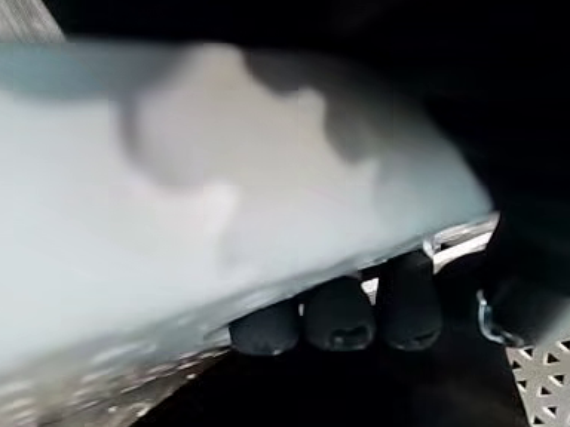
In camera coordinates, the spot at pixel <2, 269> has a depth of 5.1 cm.
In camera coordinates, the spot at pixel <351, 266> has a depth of 8.0 cm.
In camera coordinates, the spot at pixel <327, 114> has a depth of 7.1 cm.
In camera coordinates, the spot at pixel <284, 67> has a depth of 6.9 cm.
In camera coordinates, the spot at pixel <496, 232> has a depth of 8.4 cm.
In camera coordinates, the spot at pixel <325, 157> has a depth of 7.1 cm.
